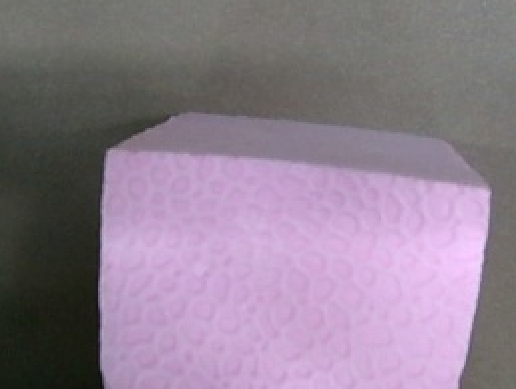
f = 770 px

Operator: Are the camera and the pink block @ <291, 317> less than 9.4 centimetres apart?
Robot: nope
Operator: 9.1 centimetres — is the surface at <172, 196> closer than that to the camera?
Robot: nope
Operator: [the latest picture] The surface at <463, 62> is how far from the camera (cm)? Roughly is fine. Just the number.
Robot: 17
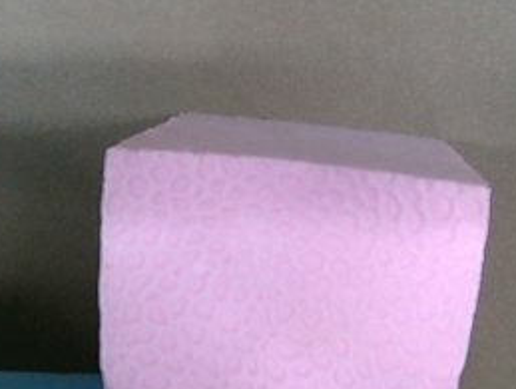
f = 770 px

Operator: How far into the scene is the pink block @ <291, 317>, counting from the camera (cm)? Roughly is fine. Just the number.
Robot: 12
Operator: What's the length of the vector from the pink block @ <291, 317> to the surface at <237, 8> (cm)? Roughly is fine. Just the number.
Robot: 8
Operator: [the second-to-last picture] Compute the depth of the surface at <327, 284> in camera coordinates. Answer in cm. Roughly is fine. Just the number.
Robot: 12
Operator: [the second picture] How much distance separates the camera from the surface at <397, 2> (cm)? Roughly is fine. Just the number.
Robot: 17
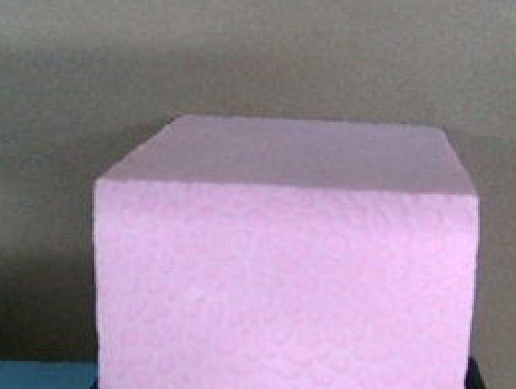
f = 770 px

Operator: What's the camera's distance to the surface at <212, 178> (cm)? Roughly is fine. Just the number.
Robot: 12
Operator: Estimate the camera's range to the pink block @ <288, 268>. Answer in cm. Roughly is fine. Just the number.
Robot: 12
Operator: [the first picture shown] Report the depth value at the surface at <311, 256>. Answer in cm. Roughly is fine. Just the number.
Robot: 12
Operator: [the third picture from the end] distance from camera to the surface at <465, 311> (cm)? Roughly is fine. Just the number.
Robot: 12
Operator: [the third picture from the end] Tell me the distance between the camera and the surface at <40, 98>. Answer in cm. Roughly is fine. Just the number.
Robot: 19
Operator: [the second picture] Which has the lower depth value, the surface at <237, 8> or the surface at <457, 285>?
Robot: surface at <457, 285>
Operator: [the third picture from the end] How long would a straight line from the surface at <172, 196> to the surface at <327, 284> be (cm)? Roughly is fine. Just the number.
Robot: 3
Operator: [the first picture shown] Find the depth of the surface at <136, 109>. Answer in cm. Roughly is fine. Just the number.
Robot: 18
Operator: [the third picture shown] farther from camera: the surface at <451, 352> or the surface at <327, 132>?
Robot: surface at <327, 132>
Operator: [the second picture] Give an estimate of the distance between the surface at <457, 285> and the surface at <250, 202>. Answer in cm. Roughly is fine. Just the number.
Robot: 3
